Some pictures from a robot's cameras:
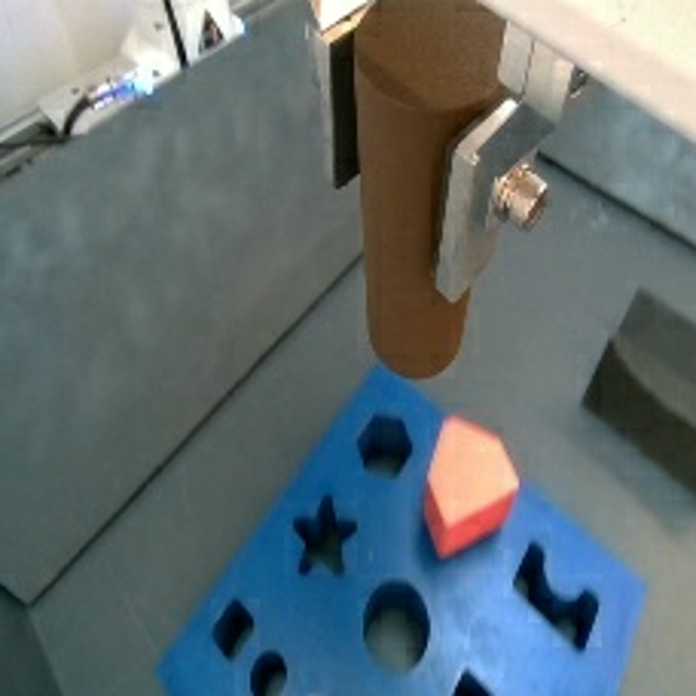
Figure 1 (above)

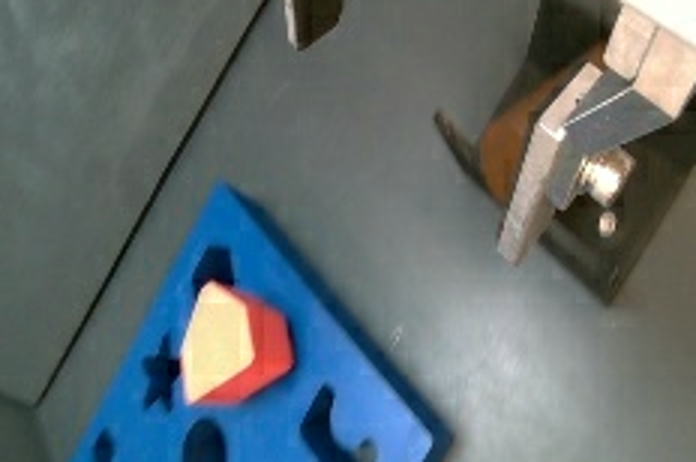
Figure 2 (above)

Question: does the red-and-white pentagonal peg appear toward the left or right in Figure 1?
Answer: Right

